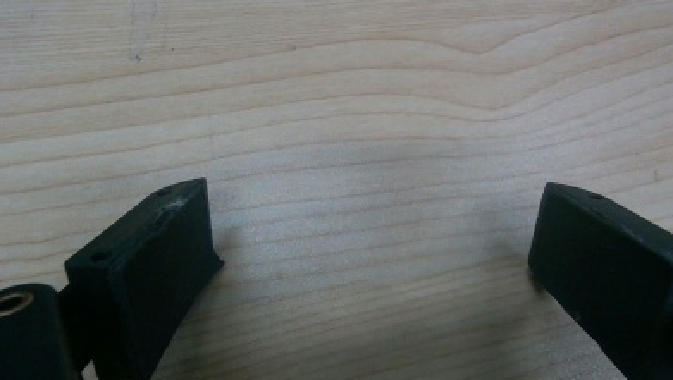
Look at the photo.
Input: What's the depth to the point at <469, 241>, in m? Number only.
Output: 0.103
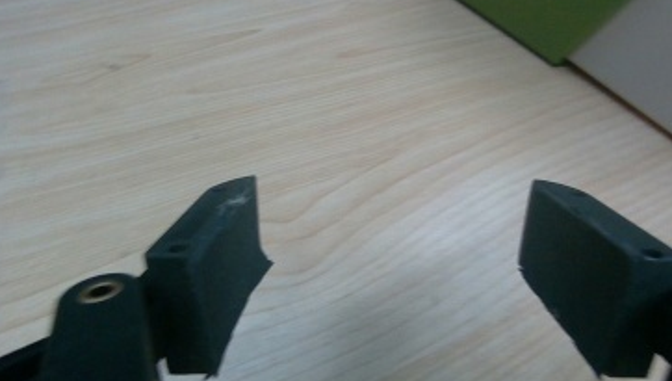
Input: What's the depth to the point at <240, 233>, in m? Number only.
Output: 0.090
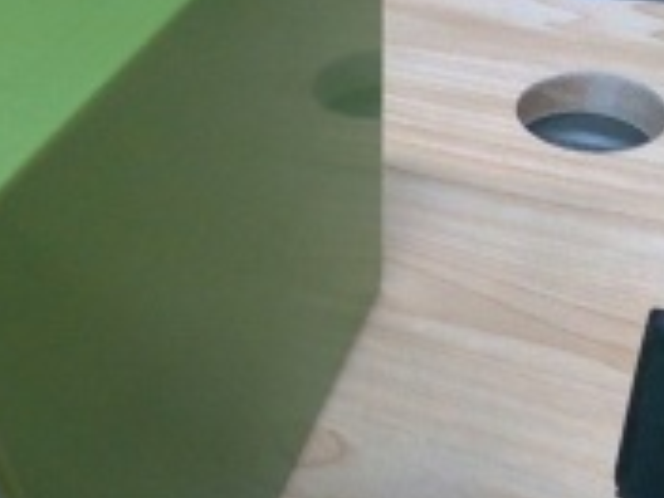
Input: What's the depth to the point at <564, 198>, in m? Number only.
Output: 0.275
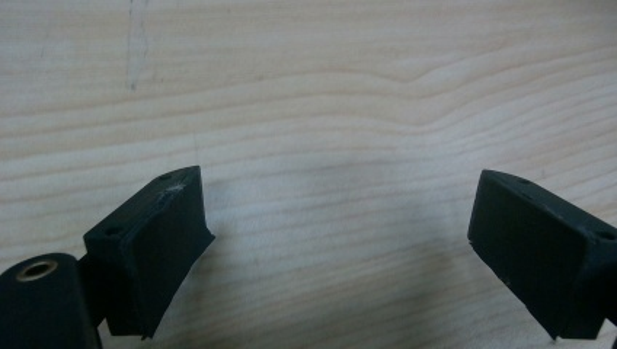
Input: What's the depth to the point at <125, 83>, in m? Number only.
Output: 0.138
